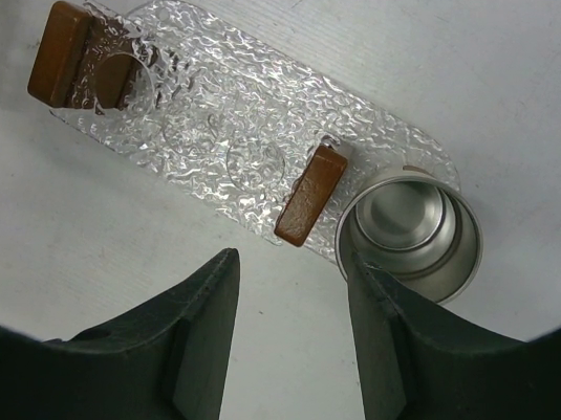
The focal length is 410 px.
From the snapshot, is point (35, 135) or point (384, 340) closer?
point (384, 340)

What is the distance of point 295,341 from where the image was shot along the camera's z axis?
1.132 ft

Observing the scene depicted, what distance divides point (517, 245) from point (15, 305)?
0.442m

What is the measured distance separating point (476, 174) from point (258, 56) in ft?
0.578

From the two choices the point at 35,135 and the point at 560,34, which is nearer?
the point at 560,34

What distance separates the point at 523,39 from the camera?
0.258 metres

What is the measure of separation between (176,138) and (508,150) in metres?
0.242

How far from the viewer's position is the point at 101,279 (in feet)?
1.220

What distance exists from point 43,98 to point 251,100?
0.132 meters

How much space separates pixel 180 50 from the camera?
30.6 cm

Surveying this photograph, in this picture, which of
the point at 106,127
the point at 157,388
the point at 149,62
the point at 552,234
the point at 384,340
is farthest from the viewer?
the point at 106,127

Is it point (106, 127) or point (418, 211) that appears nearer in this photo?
point (418, 211)

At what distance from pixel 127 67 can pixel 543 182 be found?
0.303m

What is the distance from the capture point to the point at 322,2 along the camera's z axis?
0.280m

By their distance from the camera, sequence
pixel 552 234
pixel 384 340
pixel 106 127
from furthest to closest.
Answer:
pixel 106 127 > pixel 552 234 > pixel 384 340

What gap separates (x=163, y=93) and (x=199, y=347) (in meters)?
0.263

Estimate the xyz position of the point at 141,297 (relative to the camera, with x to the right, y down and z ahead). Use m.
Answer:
(-0.122, 0.077, 0.367)

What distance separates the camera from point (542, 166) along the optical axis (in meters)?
0.273

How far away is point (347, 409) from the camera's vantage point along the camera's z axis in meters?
0.349

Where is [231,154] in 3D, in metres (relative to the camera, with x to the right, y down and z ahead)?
(-0.037, -0.042, 0.317)

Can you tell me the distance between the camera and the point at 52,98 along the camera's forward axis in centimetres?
24.9

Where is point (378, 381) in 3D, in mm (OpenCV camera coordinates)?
(22, 39, 93)

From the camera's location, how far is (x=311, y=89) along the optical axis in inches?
11.55
